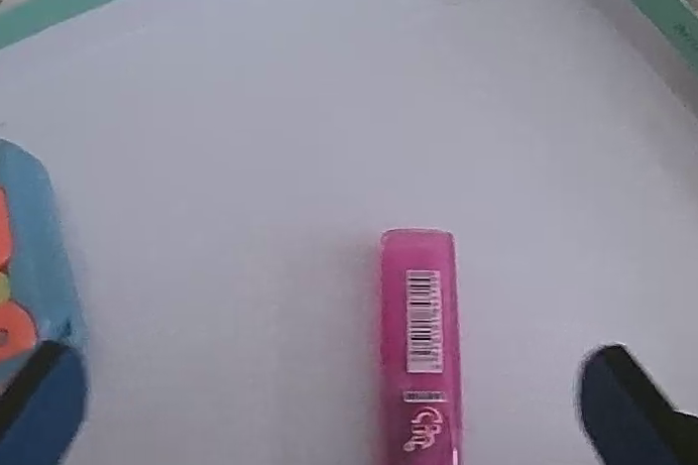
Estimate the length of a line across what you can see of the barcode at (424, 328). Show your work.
True size ≈ 2.5 cm
Opposite edges: (423, 270), (425, 372)
Size in the image = sqrt((425 - 423)^2 + (372 - 270)^2) = 102 px
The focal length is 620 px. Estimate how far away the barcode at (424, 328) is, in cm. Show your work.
Depth = focal length * true size / size in the image = 620 * 2.5 / 102 = 15.2 cm
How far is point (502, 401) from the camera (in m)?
0.145
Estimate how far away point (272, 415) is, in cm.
14.5
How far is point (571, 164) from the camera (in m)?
0.181
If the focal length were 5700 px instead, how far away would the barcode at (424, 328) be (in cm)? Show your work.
Depth = focal length * true size / size in the image = 5700 * 2.5 / 102 = 139.7 cm
